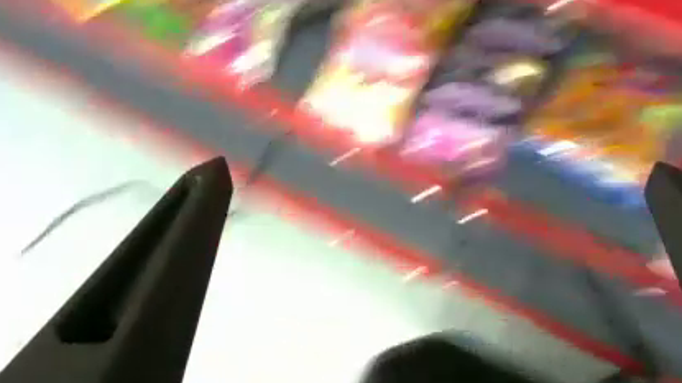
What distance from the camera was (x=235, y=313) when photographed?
3.515 ft

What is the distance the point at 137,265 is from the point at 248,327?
1.006m

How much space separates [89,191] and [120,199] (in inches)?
2.85

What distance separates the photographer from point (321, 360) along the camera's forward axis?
1.022 meters

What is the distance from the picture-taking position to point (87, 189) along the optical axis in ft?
3.943

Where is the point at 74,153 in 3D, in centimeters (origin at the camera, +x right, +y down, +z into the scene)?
(-57.4, -8.2, 123.7)

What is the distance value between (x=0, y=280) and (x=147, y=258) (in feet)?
4.120

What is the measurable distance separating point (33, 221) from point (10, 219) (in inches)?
2.02

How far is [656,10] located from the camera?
22.7cm

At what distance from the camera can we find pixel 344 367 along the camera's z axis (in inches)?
39.98

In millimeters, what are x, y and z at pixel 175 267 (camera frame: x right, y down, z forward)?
(-29, 14, 99)

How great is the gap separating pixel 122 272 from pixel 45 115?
4.418 ft

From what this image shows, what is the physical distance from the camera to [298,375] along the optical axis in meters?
1.020

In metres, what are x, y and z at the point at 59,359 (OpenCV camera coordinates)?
(-0.039, 0.023, 0.078)

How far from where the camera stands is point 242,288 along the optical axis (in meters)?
1.089

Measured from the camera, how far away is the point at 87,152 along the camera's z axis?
48.61 inches

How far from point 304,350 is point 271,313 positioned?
0.323ft

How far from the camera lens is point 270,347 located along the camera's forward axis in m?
1.041
